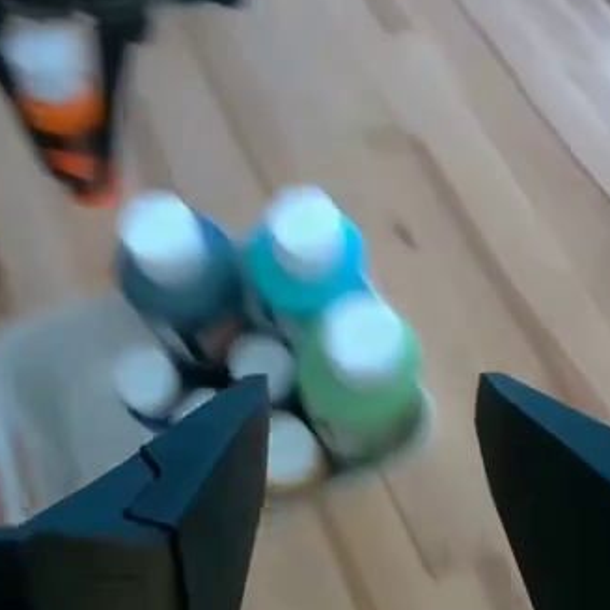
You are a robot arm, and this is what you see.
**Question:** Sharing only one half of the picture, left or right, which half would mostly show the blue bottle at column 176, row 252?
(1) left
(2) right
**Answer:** (1)

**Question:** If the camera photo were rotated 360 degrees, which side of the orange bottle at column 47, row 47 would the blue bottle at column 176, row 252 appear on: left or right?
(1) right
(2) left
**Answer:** (1)

